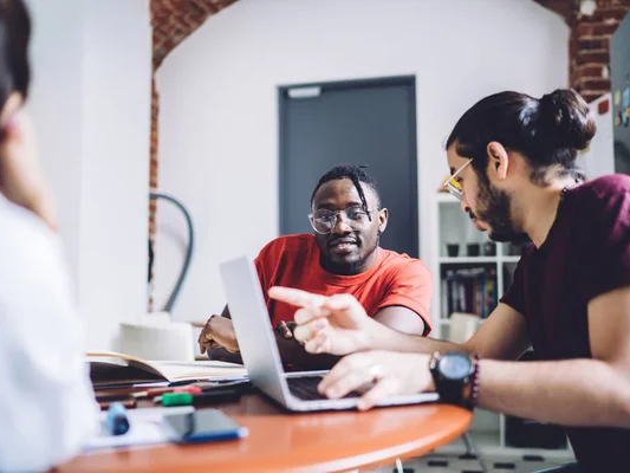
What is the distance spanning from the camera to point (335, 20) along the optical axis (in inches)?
187

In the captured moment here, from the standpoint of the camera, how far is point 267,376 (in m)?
1.06

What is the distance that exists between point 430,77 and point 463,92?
0.87 feet

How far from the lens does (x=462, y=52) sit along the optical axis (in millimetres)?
4524

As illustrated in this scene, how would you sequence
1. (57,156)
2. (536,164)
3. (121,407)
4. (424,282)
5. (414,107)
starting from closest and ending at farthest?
(121,407), (536,164), (424,282), (57,156), (414,107)

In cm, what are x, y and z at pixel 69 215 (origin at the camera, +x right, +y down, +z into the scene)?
(-127, -11, 327)

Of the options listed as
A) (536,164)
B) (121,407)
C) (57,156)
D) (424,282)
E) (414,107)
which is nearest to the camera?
(121,407)

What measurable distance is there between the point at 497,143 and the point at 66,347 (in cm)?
101

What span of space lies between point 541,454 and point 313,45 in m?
3.25

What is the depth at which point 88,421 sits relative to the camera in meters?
0.60

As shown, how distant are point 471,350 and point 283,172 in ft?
11.7

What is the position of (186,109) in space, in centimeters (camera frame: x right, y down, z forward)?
(-102, -101, 499)

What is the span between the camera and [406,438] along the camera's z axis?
32.0 inches

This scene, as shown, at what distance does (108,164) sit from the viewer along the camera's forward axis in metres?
3.56

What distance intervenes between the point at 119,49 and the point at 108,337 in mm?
1702

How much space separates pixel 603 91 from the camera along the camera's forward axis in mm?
4071

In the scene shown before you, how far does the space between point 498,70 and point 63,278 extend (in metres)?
4.36

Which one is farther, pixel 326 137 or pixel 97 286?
pixel 326 137

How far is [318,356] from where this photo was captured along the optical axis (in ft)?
5.32

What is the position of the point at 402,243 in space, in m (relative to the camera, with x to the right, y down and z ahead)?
(0.64, 0.05, 4.61)

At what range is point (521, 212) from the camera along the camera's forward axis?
1.35m

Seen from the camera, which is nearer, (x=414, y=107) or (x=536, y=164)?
(x=536, y=164)

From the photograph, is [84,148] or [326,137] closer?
[84,148]
